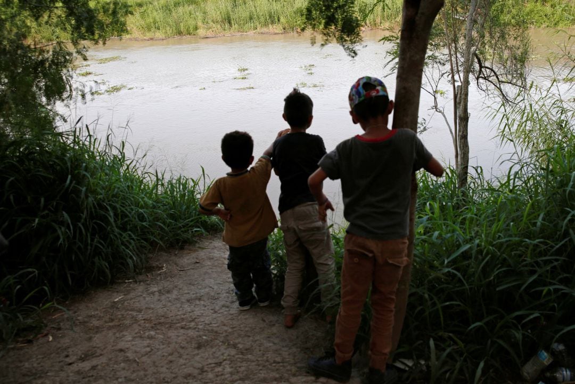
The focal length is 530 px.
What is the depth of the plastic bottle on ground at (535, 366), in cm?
215.2
